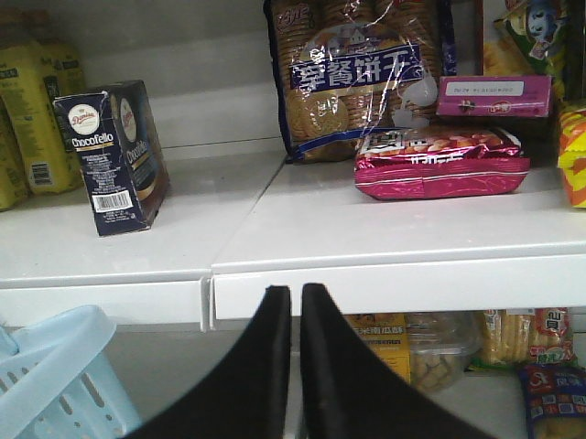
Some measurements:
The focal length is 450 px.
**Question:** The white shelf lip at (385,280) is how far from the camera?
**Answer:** 268 millimeters.

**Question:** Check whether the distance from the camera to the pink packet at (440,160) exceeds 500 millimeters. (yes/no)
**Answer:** No.

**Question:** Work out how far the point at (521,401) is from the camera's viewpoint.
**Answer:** 539 millimeters.

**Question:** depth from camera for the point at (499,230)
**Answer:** 283 millimeters.

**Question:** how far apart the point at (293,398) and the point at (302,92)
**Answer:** 394 millimeters.

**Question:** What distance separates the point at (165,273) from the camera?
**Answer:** 316 millimeters.

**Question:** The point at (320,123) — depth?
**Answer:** 502 millimeters.

